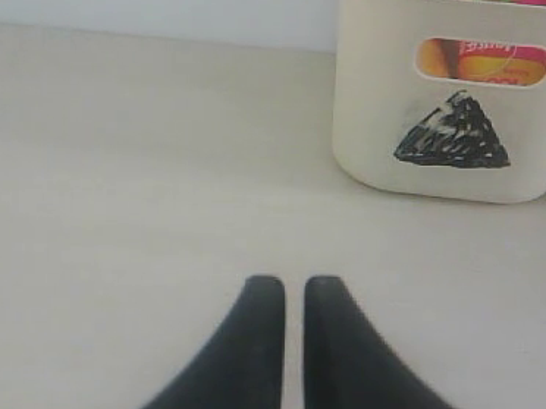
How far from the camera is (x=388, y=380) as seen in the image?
0.08 metres

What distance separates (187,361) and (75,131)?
23.7 centimetres

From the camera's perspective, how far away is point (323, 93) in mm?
605

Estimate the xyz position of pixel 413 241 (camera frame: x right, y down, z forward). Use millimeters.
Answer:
(87, 23, 449)

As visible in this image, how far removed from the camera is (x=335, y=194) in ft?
1.59

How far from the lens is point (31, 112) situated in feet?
1.80

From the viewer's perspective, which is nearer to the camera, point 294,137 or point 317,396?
point 317,396

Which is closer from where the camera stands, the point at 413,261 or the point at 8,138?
the point at 413,261

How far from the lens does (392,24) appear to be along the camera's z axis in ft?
1.34

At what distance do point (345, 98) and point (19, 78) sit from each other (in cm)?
28.0

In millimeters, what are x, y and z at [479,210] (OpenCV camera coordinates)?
(138, 4, 479)

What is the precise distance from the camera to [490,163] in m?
0.46

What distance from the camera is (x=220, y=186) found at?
0.48m

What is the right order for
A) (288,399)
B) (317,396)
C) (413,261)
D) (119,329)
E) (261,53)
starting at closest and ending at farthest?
(317,396)
(288,399)
(119,329)
(413,261)
(261,53)

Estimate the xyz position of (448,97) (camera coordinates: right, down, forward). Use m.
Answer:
(0.107, -0.065, 0.432)

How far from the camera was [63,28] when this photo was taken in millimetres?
680

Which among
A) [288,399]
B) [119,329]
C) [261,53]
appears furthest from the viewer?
[261,53]

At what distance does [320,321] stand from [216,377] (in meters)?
0.02

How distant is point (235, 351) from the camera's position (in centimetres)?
9.0

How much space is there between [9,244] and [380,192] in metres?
0.23

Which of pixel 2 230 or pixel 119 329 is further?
pixel 2 230

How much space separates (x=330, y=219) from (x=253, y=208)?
50mm

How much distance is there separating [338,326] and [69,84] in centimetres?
53.3
